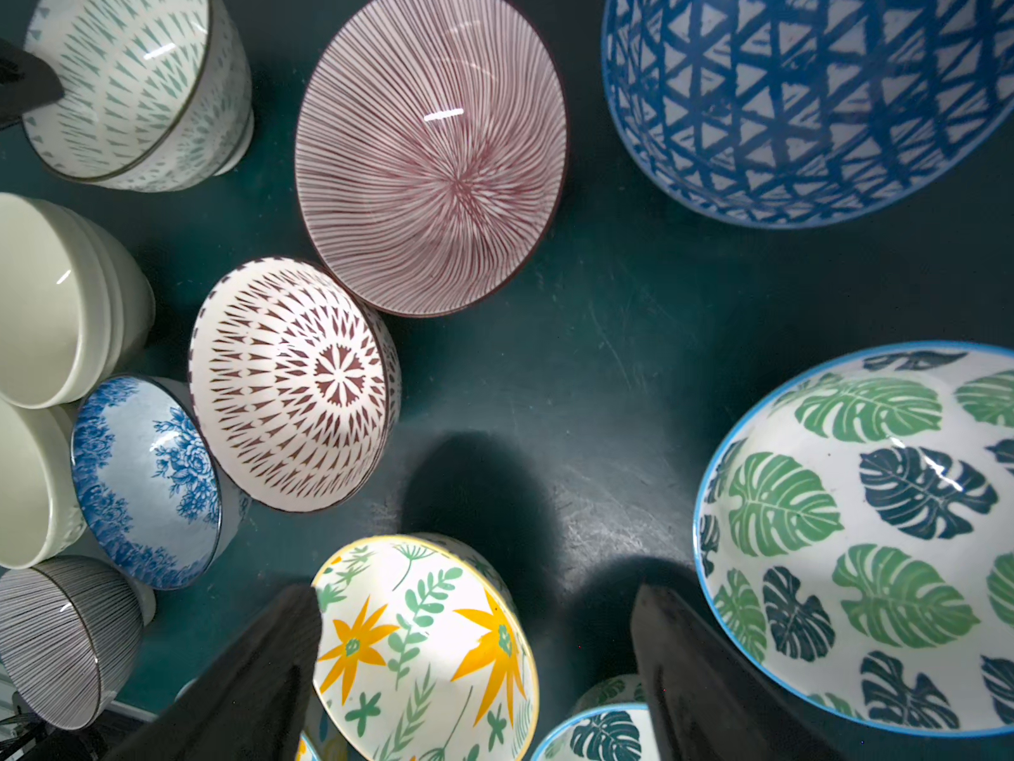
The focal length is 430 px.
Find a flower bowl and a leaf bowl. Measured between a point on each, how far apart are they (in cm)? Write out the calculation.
Flower bowl: at (424, 645), depth: about 25.0 cm
Leaf bowl: at (900, 526), depth: about 17.8 cm
Offset in the image plane: about 22.3 cm
Depth offset = 25.0 - 17.8 = 7.2 cm
Distance = sqrt(offset in the image plane^2 + depth offset^2) = sqrt(22.3^2 + 7.2^2) = 23.4 cm
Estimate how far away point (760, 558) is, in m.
0.186
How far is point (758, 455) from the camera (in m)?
0.186
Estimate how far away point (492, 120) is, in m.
0.196
